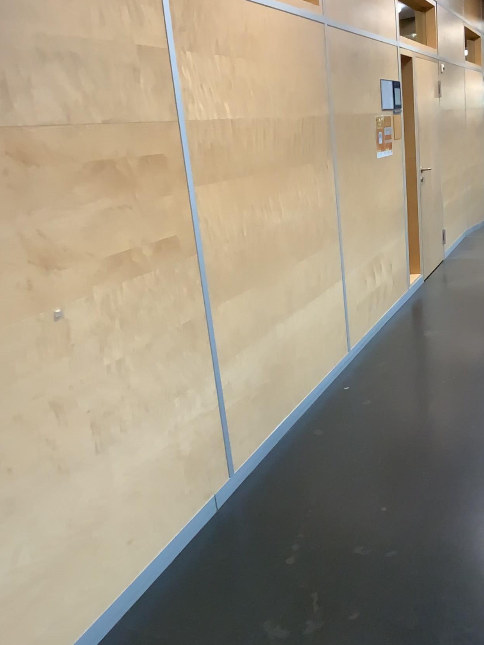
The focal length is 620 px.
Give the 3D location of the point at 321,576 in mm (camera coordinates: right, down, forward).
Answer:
(269, 856, 2104)

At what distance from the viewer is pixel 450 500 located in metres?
2.42

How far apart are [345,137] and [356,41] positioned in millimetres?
674

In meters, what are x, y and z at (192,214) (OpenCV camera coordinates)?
(-0.19, -0.42, 2.39)

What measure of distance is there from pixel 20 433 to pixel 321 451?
5.35 feet

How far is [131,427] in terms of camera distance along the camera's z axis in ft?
6.88

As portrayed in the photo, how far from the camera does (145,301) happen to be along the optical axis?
2148 mm

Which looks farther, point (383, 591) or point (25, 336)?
point (383, 591)

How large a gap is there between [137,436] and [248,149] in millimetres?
1390

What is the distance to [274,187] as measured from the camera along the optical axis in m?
3.02

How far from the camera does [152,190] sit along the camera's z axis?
7.07ft

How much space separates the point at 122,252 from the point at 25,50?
648mm

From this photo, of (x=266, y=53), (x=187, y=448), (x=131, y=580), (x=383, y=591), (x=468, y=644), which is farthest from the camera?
(x=266, y=53)

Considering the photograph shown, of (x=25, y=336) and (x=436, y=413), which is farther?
(x=436, y=413)

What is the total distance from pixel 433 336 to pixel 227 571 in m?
2.57

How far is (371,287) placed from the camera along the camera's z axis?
4.46 m

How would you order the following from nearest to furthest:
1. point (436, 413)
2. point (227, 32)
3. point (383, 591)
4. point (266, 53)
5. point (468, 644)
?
point (468, 644) → point (383, 591) → point (227, 32) → point (266, 53) → point (436, 413)

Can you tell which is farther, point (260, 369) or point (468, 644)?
point (260, 369)

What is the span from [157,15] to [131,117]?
0.40 meters

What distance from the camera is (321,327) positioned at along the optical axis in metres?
3.62

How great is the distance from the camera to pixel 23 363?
168 centimetres

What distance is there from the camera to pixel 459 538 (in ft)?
7.22

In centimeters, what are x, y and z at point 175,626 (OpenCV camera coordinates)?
(-21, 95, 197)
